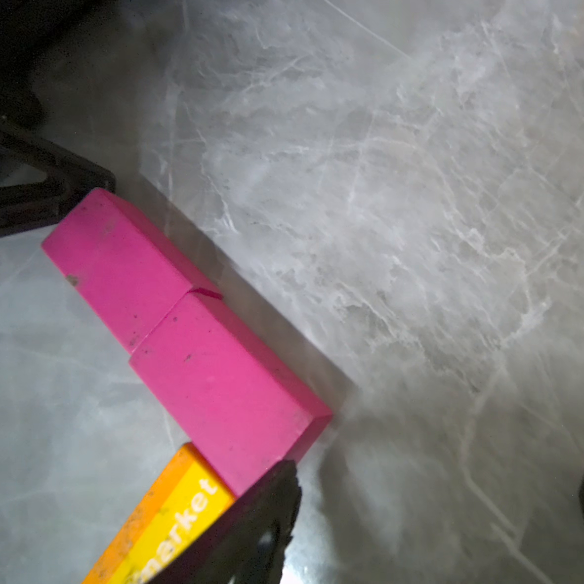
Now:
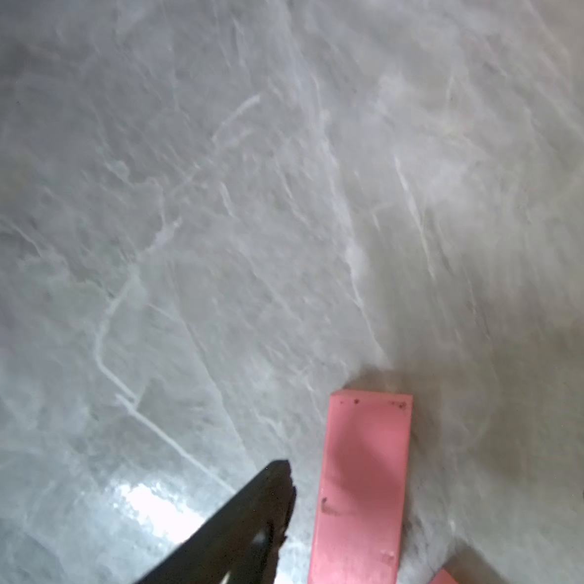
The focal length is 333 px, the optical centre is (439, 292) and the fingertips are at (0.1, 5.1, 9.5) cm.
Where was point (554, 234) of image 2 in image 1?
out of view
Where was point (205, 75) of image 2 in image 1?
[558, 133]
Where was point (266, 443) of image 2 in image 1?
out of view
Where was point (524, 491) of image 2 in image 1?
out of view
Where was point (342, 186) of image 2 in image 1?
out of view
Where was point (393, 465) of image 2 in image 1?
out of view
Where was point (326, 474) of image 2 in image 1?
out of view
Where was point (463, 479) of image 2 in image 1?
out of view
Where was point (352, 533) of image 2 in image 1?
out of view
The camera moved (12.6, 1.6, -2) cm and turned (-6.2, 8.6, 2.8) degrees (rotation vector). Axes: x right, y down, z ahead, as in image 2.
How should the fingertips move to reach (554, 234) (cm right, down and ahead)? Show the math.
In image 1: out of view, so can't triangulate
Depth by eye ≈ 14.3 cm
Right of the camera ≈ 4.9 cm
Down from the camera ≈ -2.3 cm
From the fingertips = (right, down, depth) - fingertips = (4.9, -2.3, 14.3) - (0.1, 5.1, 9.5) = (4.8, -7.4, 4.8) cm
Would the fingertips close on that exact spot? no
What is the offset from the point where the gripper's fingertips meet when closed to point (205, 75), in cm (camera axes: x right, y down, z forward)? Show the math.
In image 1: (558, 133)
Lens distortion: small
Without the rotation = (558, 133) rotated by (6.2, -8.6, -2.8) degrees = (501, 89)
Parallax in x = 501 - 205 = 296 px
Pixels from centre = 501 - 439 = 62 px
Depth = (focal length · move right - pixels from centre · move ahead) / parallax = (333 · 12.6 - 62 · (-2)) / 296 = (4195.8 - (-124)) / 296 = 4319.8 / 296 = 14.6 cm
Right of the camera ≈ -10.3 cm
Down from the camera ≈ -8.9 cm
From the fingertips = (right, down, depth) - fingertips = (-10.3, -8.9, 14.6) - (0.1, 5.1, 9.5) = (-10.4, -14.0, 5.1) cm
Would the fingertips close on that exact spot? no
